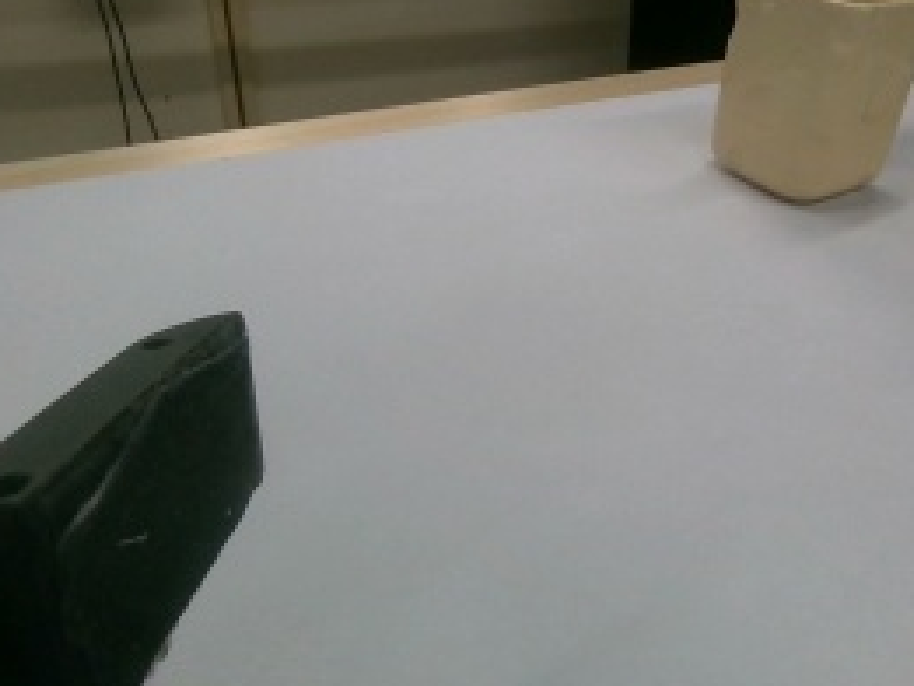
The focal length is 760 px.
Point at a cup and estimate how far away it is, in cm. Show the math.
Position in the image: (817, 82)
Edges: (723, 62), (903, 107)
Span in pixels = sqrt((903 - 723)^2 + (107 - 62)^2) = 186 px
Physical span: about 9.8 cm
Depth = focal length * physical span / span in pixels = 760 * 9.8 / 186 = 40.0 cm
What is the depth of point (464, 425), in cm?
25.6
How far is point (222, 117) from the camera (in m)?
1.467
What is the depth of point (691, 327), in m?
0.313
